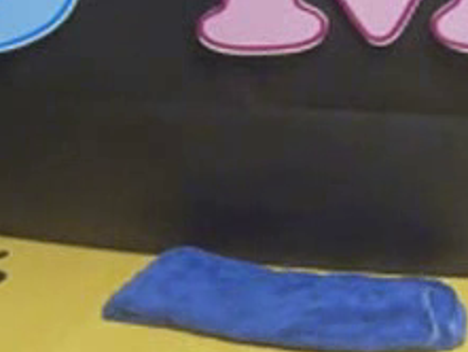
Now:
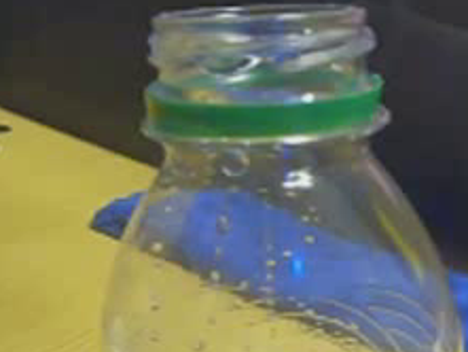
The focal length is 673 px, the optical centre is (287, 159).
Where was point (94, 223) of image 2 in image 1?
[104, 315]
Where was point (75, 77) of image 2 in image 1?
[35, 210]
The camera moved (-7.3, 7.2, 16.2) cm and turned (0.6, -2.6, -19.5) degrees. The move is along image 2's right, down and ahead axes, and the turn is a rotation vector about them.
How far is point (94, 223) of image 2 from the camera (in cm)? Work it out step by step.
Match in image 1: (104, 315)
Lens distortion: too large to triangulate
Depth by eye ~ 53.3 cm
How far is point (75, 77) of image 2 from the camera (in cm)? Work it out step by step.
Match in image 1: (35, 210)
Lens distortion: too large to triangulate
Depth by eye ~ 65.8 cm
